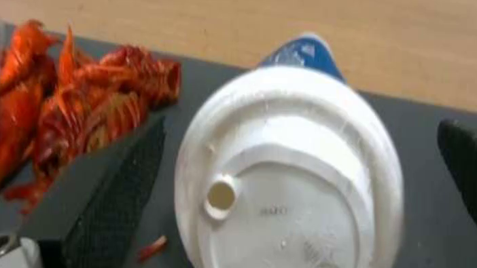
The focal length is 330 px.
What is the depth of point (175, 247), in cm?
17.4
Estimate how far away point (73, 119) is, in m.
0.19
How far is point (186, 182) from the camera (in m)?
0.12
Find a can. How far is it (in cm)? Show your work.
Position in the image: (287, 187)
Opposite edges: (191, 263), (387, 132)
Size in pixels = √((387 − 191)² + (263 − 132)²) = 236 px
Physical size ≈ 8.5 cm
Distance = focal length × physical size / size in pixels = 330 × 8.5 / 236 = 11.9 cm
